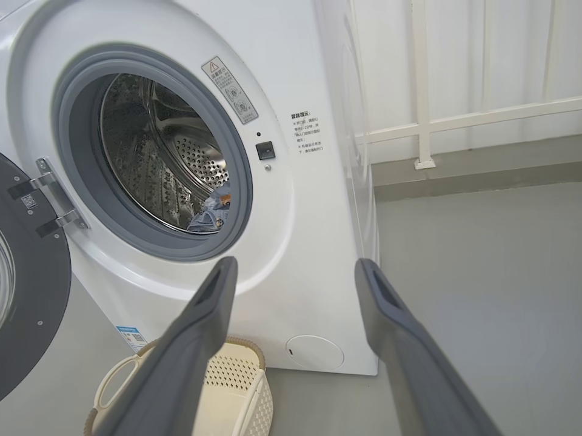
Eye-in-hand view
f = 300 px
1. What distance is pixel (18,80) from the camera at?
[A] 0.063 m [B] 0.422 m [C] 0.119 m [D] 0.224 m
B
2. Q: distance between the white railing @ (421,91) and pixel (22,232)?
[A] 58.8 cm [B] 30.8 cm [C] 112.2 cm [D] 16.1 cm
C
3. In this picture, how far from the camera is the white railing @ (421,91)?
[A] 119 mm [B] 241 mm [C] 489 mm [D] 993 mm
D
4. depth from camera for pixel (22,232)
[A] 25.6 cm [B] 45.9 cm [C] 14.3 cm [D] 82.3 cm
B
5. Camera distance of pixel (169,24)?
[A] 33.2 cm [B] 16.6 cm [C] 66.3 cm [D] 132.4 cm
A
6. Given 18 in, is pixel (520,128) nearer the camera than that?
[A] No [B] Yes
A
